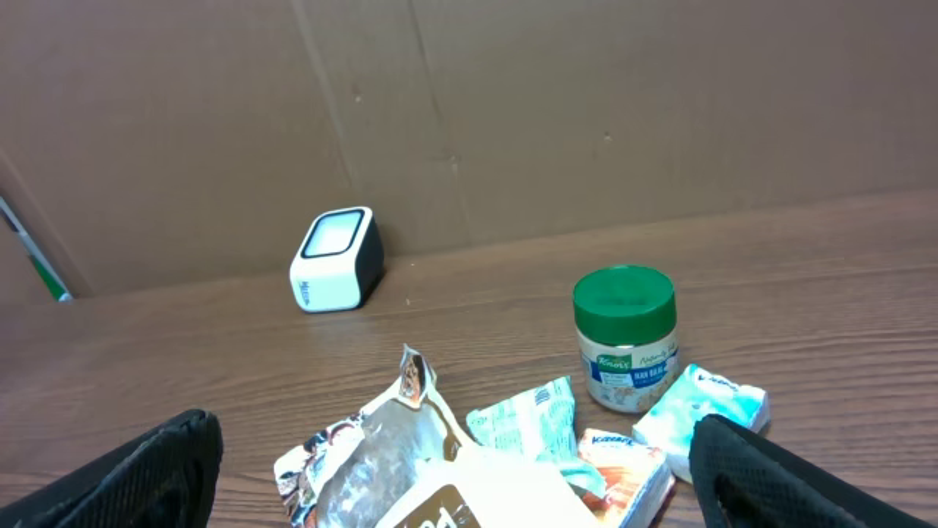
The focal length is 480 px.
How should the TCP move vertically in its camera image, up or down, to point straight at the snack bag at (630,462)?
down
How deep is the green cap relative to the fingertips, in the gripper's pointing direction? Roughly is fine.
21 centimetres
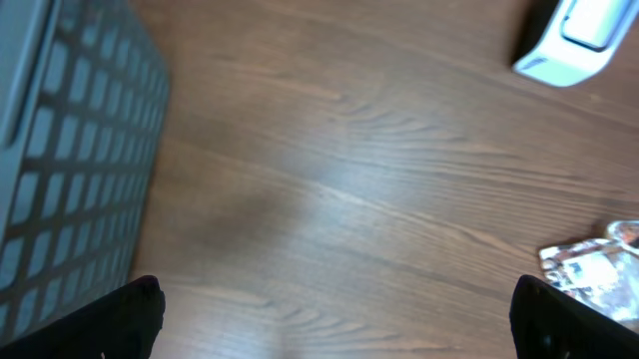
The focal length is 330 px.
How should the TCP move vertically in its camera image, up or down, to point straight at the grey slatted basket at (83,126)?
up
How deep is the grey slatted basket relative to the fingertips, in the gripper's pointing direction? Roughly is fine.
13 centimetres
